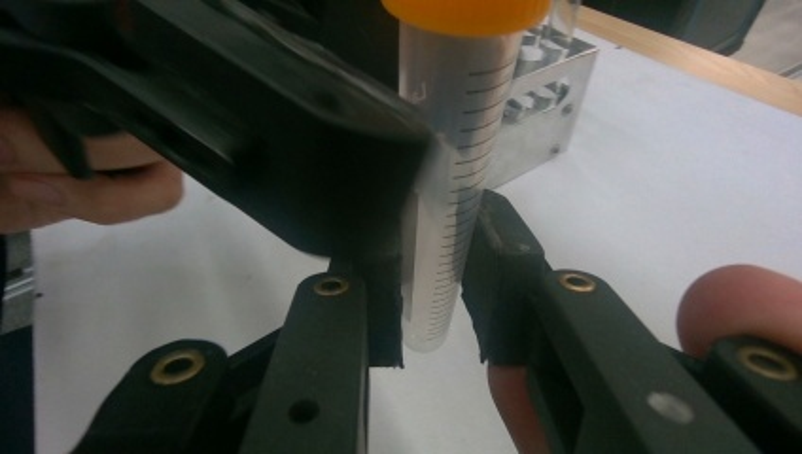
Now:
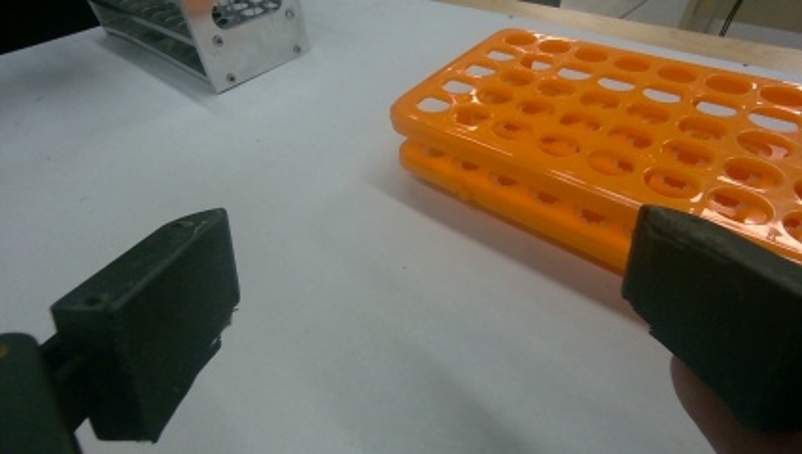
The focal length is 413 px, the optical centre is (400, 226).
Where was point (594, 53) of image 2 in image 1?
out of view
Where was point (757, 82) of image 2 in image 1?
out of view
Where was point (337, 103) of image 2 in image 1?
[637, 276]
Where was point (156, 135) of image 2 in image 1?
hidden
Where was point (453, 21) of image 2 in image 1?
[772, 137]
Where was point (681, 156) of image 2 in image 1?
out of view
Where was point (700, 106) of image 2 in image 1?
out of view
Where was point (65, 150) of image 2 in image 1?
[267, 266]
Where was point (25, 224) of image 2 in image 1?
hidden
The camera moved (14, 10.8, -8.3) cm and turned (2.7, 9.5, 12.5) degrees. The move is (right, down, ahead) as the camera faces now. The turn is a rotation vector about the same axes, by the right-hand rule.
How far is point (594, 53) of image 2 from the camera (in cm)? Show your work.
Match in image 1: out of view, so can't triangulate
Depth ≈ 23.7 cm
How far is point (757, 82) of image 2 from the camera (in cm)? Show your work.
Match in image 1: out of view, so can't triangulate
Depth ≈ 20.0 cm
